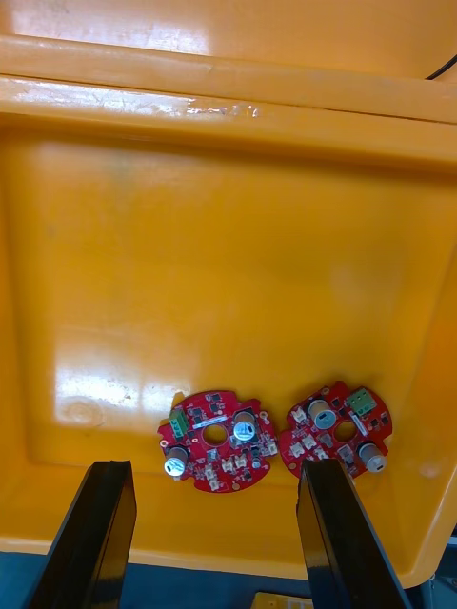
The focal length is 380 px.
(1) Estimate the true distance between the point at (329, 269) and the point at (273, 93). [cm] A rough figure will do. Reply in plain English.
Solution: A straight line from the point at (329, 269) to the point at (273, 93) would be 13 centimeters long.
(2) Can you tell if the point at (273, 93) is more than 7 centimeters away from the camera? Reply YES or NO.
Solution: YES.
(3) What's the camera depth reading for the point at (421, 192)? [cm] A rough figure will do. Reply in plain English.
Solution: Looking through the camera, the point at (421, 192) is about 23 centimeters away.
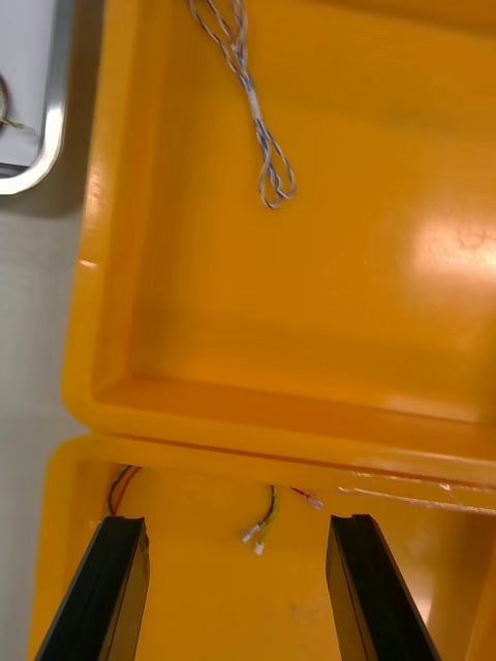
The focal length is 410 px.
(4) Estimate the true distance between the point at (206, 313) and the point at (29, 269). [cm] A rough figure will do. Reply in plain English.
Solution: A straight line from the point at (206, 313) to the point at (29, 269) would be 13 centimeters long.
(5) Can you tell if the point at (206, 313) is more than 10 centimeters away from the camera? Reply YES or NO.
Solution: YES.
(6) What's the camera depth reading for the point at (29, 269)? [cm] A rough figure will do. Reply in plain English.
Solution: Looking through the camera, the point at (29, 269) is about 28 centimeters away.
